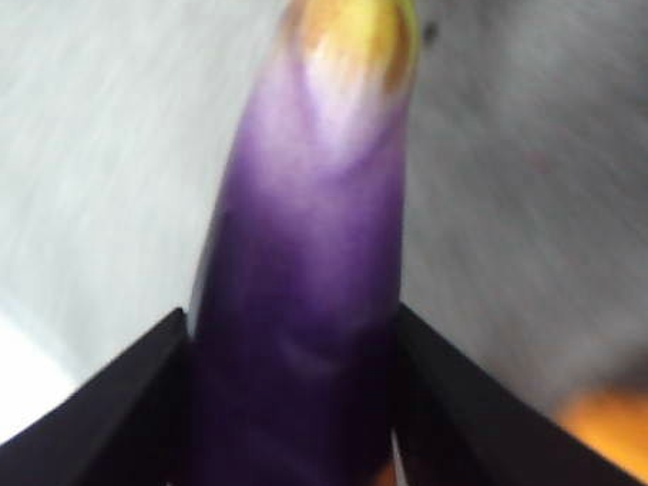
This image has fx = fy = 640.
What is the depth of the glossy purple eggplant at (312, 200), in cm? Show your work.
Physical size ≈ 2.7 cm
Edge pixels: (219, 195), (401, 205)
Apparent size = √((401 − 219)² + (205 − 195)²) = 182 px
Distance = focal length × physical size ÷ apparent size = 640 × 2.7 ÷ 182 = 9.5 cm
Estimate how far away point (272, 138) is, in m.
0.091
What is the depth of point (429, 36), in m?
0.159
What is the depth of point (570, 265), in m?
0.162
